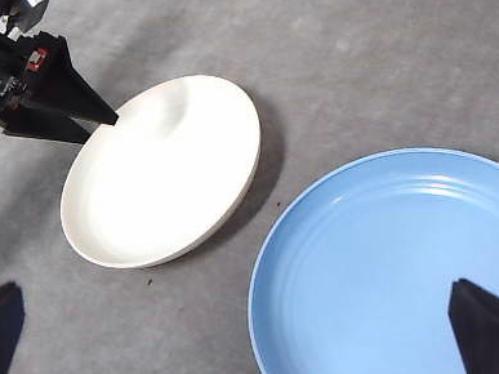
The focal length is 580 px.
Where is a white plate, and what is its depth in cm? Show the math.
Position in the image: (163, 170)
Opposite edges: (80, 255), (244, 91)
Apparent size = sqrt((244 - 80)^2 + (255 - 91)^2) = 232 px
Actual size: about 19.6 cm
Distance from the camera = focal length * actual size / apparent size = 580 * 19.6 / 232 = 49.0 cm
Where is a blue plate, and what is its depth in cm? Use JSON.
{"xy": [419, 303], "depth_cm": 35.9}
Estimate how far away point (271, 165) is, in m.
0.479
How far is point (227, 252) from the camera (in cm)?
44.9
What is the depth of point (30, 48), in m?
0.469
